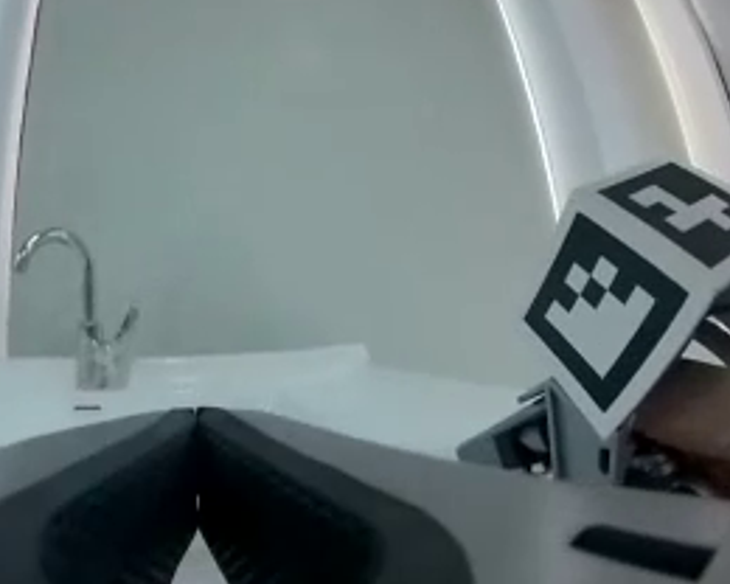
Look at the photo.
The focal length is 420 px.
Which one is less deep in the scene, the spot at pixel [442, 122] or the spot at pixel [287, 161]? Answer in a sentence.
It looks like the spot at pixel [287, 161] is nearer.
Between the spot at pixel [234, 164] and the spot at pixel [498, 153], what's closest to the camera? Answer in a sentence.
The spot at pixel [234, 164] is the nearer one.
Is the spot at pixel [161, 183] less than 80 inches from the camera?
Yes
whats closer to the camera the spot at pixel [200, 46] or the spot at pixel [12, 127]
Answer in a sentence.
The spot at pixel [12, 127] is closer.
